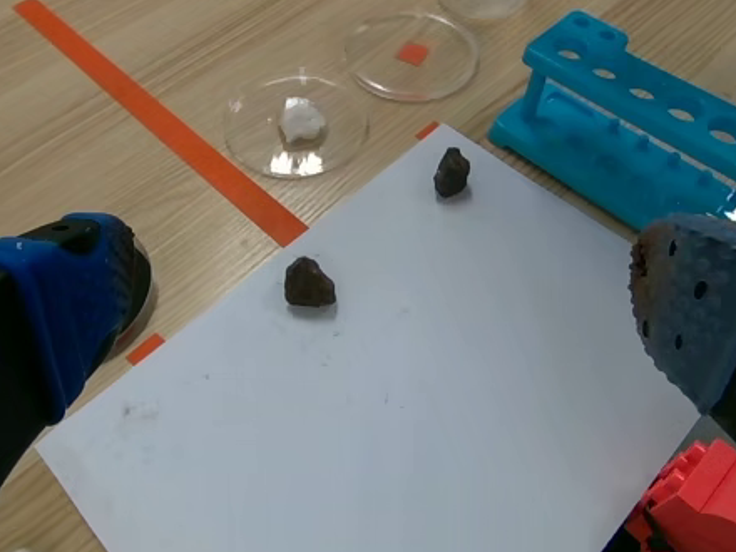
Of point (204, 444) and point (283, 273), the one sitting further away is point (283, 273).
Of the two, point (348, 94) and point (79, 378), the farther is point (348, 94).
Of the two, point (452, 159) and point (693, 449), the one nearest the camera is point (693, 449).
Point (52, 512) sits 28.9 cm from the camera.
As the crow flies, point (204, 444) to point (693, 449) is 21.6 cm.
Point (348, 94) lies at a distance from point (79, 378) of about 36.2 cm.
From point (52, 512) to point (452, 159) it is 27.1 cm.
